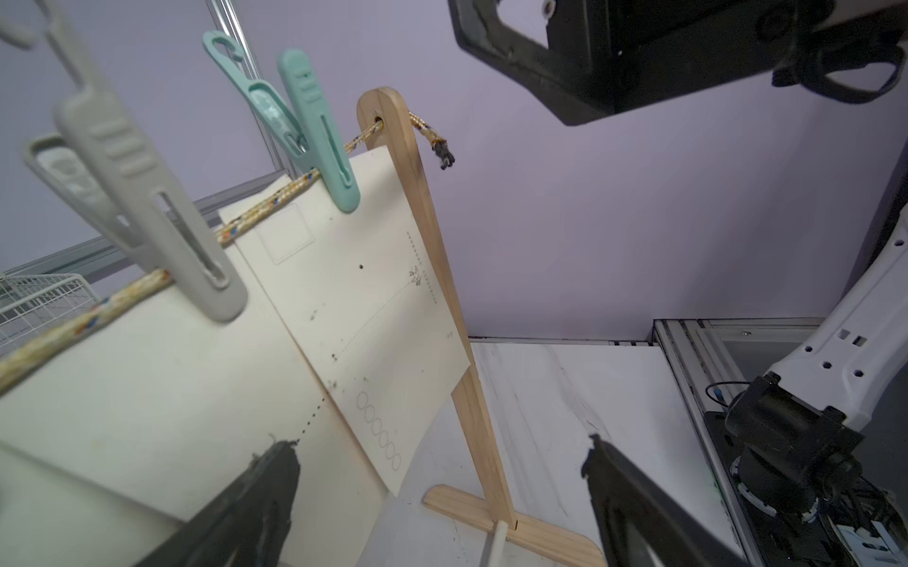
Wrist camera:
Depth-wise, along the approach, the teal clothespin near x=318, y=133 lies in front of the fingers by 0.076 metres.
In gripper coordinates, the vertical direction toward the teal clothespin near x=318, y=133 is up.
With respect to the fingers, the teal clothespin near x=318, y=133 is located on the left.
